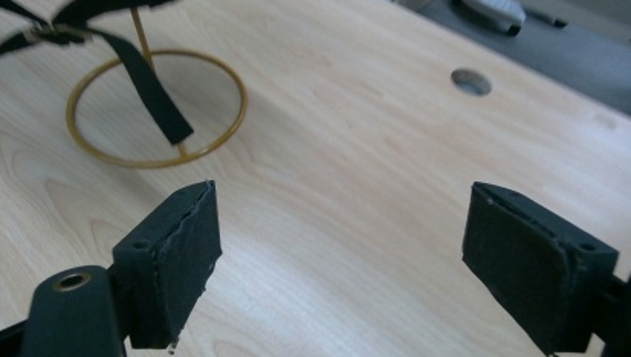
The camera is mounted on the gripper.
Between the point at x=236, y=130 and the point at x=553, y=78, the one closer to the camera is the point at x=236, y=130.
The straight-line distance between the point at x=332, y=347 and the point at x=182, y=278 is seventeen centimetres.
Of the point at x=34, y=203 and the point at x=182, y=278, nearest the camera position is the point at x=182, y=278.
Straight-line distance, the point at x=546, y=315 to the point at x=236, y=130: twenty-eight centimetres.
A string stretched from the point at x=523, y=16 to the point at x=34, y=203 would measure one hundred ninety-seven centimetres.
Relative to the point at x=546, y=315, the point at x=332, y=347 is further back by fourteen centimetres.
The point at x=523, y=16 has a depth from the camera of one hundred fifty-nine centimetres.
